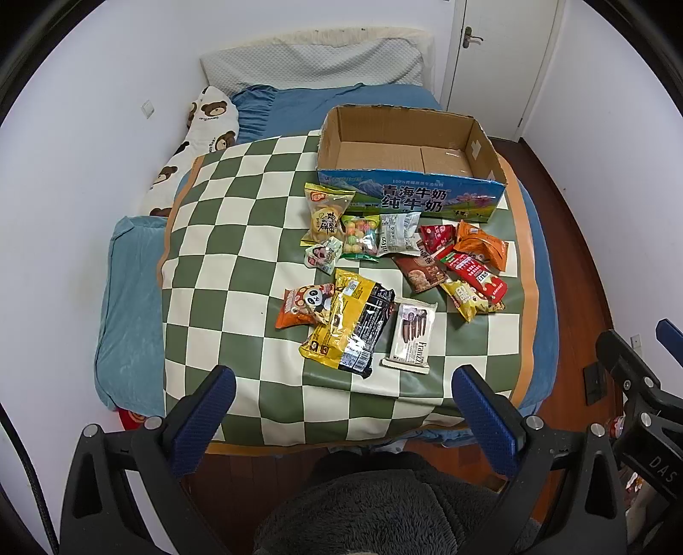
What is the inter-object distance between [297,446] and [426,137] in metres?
0.690

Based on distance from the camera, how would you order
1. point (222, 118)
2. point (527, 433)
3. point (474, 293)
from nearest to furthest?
1. point (527, 433)
2. point (474, 293)
3. point (222, 118)

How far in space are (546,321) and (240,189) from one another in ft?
2.242

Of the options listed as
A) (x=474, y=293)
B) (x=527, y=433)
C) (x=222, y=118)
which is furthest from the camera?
(x=222, y=118)

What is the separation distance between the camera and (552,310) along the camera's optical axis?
41.8 cm

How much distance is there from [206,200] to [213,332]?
0.298 m

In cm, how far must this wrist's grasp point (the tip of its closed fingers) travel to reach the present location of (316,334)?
25.8

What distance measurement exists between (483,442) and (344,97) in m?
1.835

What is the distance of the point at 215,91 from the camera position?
3.823 feet

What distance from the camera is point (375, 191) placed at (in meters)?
0.400

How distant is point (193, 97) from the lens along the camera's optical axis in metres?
1.150

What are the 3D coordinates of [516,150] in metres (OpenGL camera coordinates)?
(1.509, 1.276, -1.818)

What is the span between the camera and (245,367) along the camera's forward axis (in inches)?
15.06

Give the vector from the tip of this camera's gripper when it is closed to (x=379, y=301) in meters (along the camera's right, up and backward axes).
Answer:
(0.044, 0.020, -0.265)

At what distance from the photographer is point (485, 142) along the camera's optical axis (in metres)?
0.416

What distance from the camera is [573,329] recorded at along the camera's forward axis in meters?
1.188

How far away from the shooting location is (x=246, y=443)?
38.9 centimetres

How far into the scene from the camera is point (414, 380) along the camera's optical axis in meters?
0.384

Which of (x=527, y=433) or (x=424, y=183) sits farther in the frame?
(x=424, y=183)

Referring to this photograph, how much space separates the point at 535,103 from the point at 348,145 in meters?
2.176

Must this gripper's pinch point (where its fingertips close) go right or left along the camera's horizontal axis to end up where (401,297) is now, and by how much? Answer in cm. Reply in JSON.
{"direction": "right", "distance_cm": 8.2}

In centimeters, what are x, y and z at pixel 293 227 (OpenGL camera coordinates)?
(-10.4, 11.6, -46.8)

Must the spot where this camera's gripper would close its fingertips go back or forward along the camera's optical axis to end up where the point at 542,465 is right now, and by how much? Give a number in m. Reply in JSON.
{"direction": "back", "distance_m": 0.081}

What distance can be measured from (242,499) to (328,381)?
1.095 meters

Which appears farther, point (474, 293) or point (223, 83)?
point (223, 83)

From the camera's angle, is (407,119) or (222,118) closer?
(407,119)

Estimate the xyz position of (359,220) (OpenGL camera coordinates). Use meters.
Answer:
(0.016, 0.124, -0.452)
